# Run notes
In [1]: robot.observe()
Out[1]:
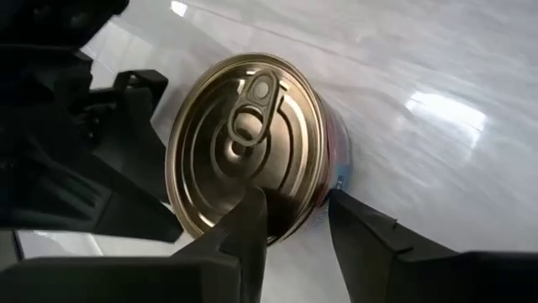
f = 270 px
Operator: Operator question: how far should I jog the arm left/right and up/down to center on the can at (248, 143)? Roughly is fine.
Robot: left: 2cm / up: 2cm
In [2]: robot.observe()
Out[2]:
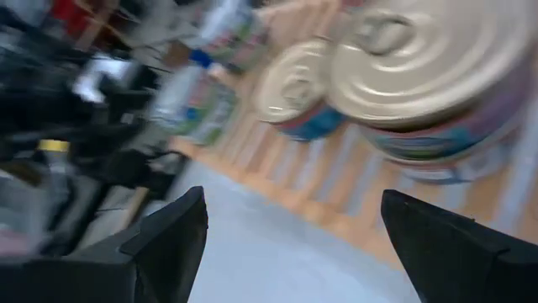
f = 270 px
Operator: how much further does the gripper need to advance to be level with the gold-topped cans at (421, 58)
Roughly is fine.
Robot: 2cm
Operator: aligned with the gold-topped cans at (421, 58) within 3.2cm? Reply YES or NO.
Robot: NO
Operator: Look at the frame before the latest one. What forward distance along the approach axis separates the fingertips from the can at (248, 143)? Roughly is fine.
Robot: 1cm
